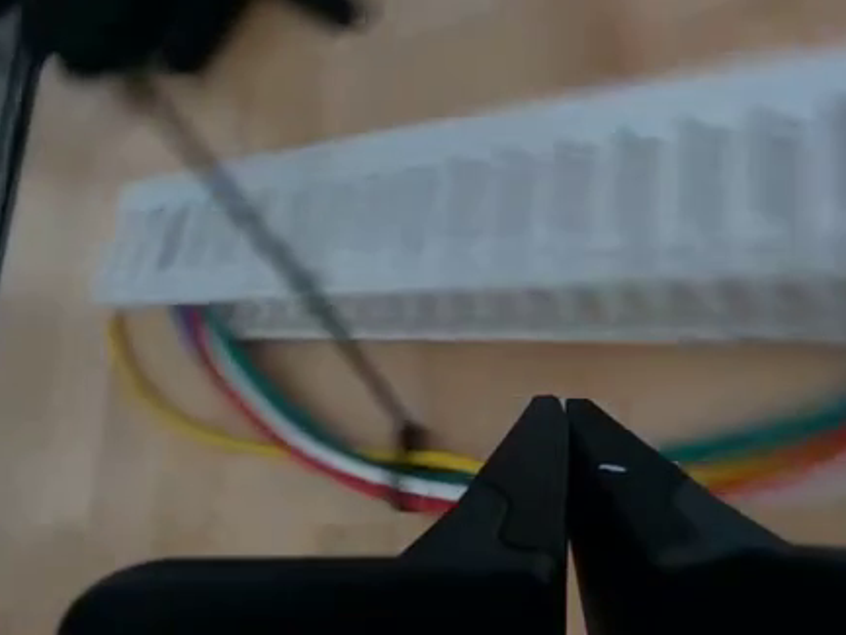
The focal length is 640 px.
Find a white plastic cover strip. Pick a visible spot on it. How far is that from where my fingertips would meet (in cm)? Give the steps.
Where the fingertips would meet: pixel (555, 424), depth ≈ 10.9 cm
White plastic cover strip: pixel (800, 196), depth ≈ 12.5 cm
Forward = object depth - fingertip depth = 12.5 - 10.9 = 1.6 cm
Right of the fingertips ≈ 5.0 cm
Down from the fingertips ≈ -4.2 cm
Straight-line distance = √(forward² + right² + down²) = √(1.6² + 5.0² + (-4.2)²) = 6.7 cm
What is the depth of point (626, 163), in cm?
14.6
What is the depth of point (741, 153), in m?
0.13
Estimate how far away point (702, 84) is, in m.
0.14
